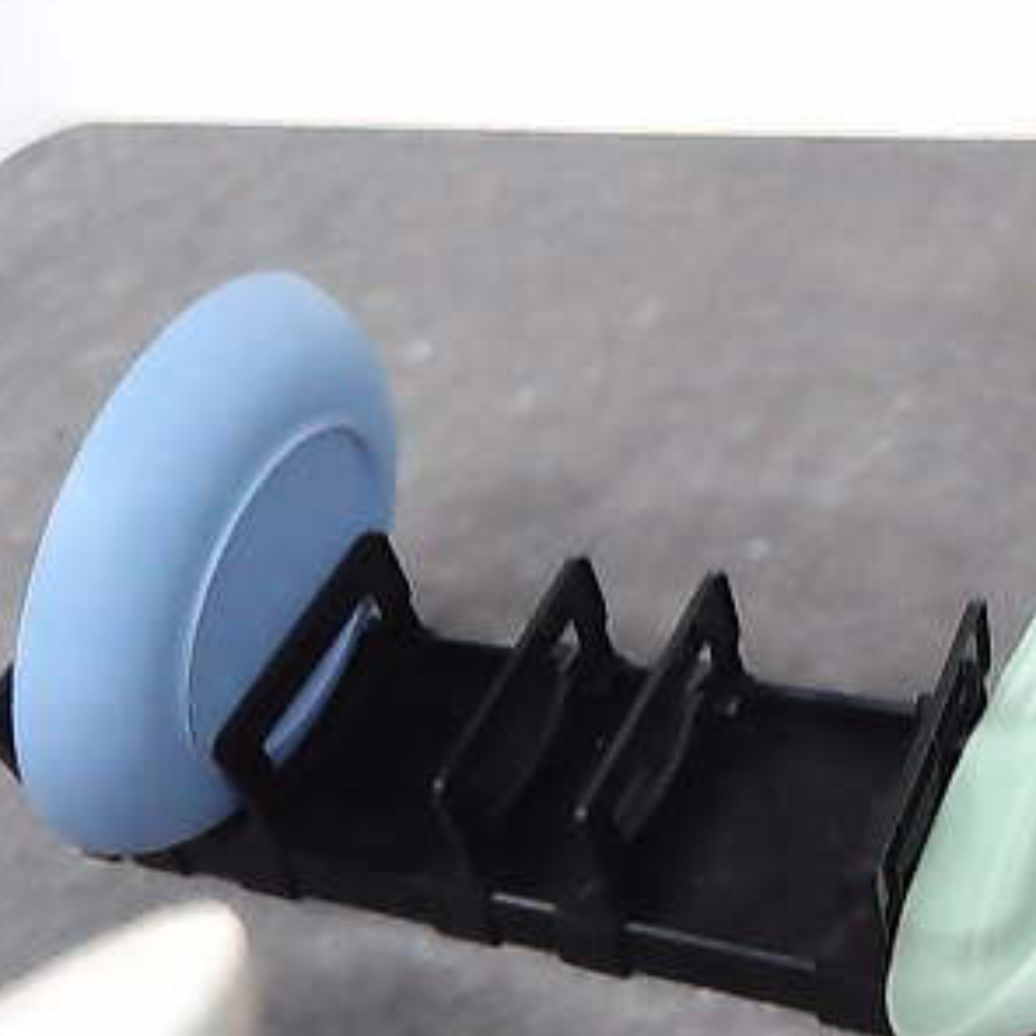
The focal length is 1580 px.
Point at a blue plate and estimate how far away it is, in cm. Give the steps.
Location: (236, 460)
Endpoints: (52, 823), (332, 302)
Apparent span = √((332 - 52)² + (823 - 302)²) = 591 px
Actual span ≈ 18.2 cm
Depth = focal length · actual span / apparent span = 1580 · 18.2 / 591 = 48.7 cm
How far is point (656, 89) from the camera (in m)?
0.837
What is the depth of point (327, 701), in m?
0.562
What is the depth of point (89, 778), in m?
0.465
